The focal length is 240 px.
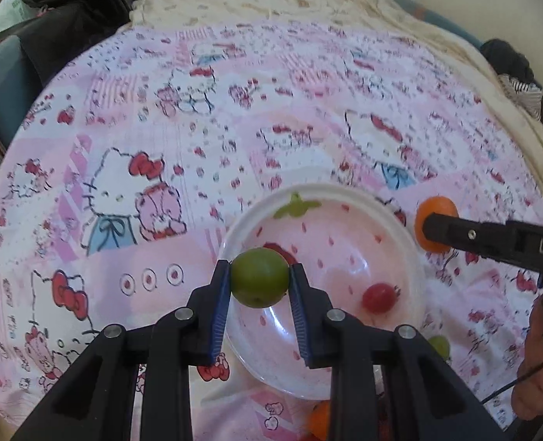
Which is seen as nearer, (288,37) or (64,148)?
(64,148)

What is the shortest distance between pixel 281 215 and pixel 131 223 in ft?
0.456

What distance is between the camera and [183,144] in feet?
0.817

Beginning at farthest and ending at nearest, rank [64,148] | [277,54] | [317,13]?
[317,13] > [277,54] > [64,148]

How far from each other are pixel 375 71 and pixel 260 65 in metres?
0.247

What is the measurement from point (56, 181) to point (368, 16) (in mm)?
1193

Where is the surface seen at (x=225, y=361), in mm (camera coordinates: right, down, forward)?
(-35, 111, 162)

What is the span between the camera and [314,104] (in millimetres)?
315

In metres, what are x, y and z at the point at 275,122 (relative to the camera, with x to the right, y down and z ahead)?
(0.006, -0.127, 0.291)

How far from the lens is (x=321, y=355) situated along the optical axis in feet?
0.216

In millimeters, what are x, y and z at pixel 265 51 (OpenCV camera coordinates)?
(-7, -328, 382)

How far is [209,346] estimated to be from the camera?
67 mm

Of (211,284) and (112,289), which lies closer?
(211,284)

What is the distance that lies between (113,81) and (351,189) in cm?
38.9

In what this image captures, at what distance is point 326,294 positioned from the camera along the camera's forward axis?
9.2 centimetres

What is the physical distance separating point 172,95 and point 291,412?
0.397 metres

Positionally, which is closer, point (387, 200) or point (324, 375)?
point (324, 375)

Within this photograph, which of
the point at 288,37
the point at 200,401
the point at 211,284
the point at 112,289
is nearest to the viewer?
the point at 211,284

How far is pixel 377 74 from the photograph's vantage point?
39.0 cm

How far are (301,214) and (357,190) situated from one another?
65 mm

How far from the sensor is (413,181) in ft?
0.864

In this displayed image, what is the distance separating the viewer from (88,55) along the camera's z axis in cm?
24.8

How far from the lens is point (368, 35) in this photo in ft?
1.879
